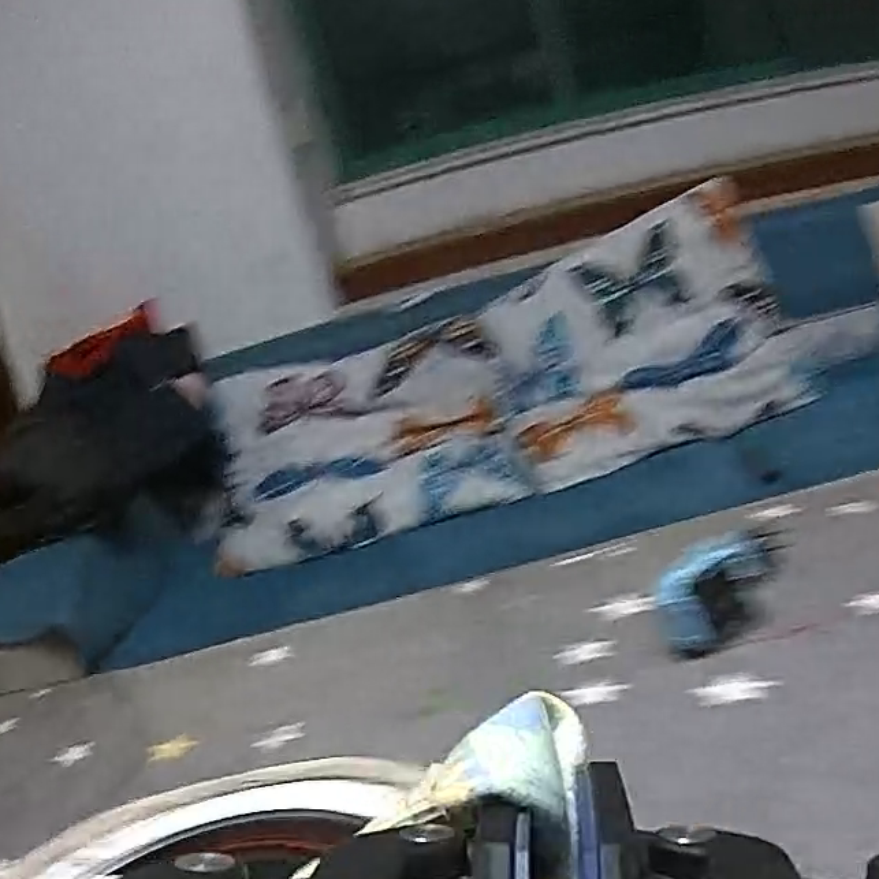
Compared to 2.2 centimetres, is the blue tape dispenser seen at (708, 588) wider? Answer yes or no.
yes

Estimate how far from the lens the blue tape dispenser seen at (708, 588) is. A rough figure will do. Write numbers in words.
fifty centimetres

